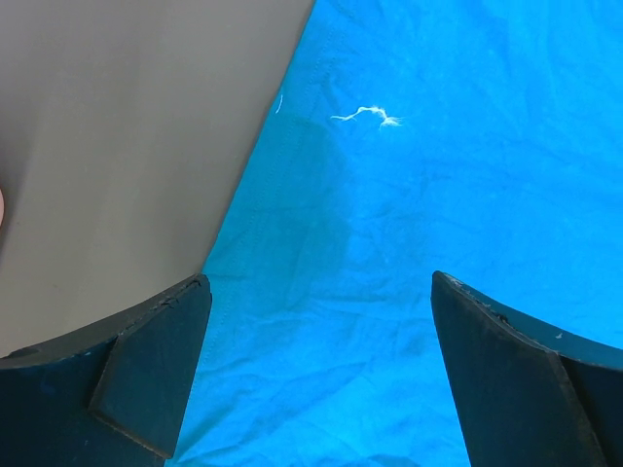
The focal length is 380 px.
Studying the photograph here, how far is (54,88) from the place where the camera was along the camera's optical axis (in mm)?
189

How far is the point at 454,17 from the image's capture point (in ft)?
0.69

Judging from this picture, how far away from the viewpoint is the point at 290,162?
0.640 feet

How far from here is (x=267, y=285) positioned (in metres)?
0.19

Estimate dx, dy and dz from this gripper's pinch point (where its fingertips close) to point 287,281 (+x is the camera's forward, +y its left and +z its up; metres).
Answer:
(0.043, 0.015, -0.005)

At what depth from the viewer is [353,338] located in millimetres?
193

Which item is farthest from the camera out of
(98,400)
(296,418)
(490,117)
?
(490,117)

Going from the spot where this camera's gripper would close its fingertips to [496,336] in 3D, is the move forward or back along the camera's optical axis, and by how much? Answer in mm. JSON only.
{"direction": "back", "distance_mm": 58}

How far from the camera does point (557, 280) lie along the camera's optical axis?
20.7 cm

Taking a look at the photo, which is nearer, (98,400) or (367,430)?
(98,400)

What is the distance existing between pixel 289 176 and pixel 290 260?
0.140 ft

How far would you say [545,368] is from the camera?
0.07 metres

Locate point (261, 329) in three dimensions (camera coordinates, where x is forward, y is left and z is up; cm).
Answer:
(19.0, 2.8, -4.8)

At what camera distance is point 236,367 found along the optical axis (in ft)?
0.62

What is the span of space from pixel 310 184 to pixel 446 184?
0.248 feet

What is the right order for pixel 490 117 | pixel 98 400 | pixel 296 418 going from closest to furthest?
pixel 98 400
pixel 296 418
pixel 490 117

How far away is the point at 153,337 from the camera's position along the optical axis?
10.0 centimetres

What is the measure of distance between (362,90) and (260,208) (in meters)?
0.08

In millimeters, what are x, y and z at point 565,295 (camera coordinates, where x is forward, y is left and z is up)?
(208, -137, -34)

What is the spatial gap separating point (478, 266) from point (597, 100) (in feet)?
0.39

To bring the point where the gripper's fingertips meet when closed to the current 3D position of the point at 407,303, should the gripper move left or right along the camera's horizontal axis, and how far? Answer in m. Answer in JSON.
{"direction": "right", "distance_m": 0.046}

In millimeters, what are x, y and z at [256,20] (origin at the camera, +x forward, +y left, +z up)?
(201, 32, 114)

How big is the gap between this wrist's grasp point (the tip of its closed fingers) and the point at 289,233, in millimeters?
50

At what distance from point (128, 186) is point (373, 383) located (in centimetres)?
16.2

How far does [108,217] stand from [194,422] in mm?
112

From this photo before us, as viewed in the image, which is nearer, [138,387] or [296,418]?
[138,387]

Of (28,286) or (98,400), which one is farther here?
(28,286)
